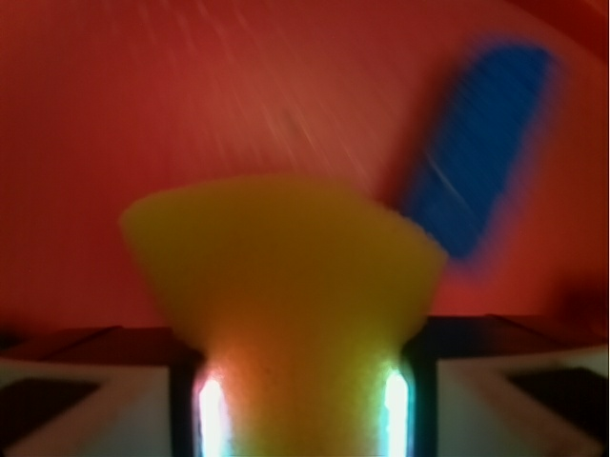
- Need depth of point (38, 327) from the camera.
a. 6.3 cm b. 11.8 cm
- b.
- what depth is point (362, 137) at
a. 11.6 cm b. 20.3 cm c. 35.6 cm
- a.
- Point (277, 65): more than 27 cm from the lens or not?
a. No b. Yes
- a.
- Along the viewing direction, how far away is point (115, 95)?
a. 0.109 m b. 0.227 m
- a.
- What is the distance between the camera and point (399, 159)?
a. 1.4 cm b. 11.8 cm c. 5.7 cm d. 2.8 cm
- b.
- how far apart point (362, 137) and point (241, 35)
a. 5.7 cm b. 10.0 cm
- a.
